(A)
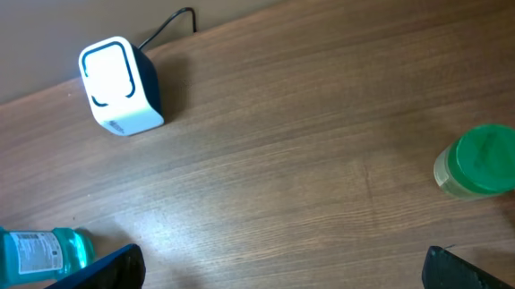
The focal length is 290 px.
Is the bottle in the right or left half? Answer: Right
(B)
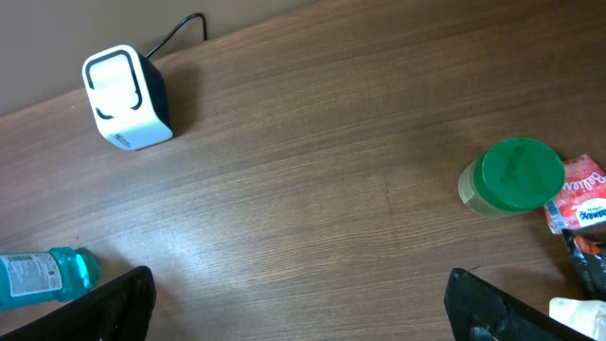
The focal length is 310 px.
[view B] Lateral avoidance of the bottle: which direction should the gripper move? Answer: Right
